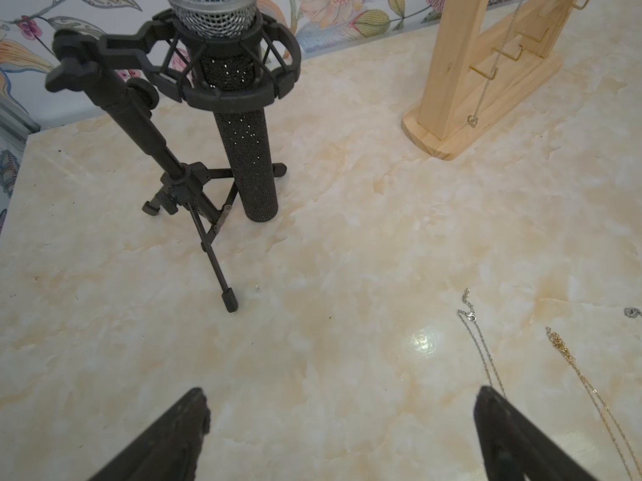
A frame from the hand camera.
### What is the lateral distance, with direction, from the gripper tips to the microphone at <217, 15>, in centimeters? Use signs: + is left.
+6.7

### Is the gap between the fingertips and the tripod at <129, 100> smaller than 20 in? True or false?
true

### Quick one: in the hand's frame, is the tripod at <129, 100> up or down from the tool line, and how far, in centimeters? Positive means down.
-8.1

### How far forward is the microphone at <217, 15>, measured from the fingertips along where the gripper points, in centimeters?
12.5

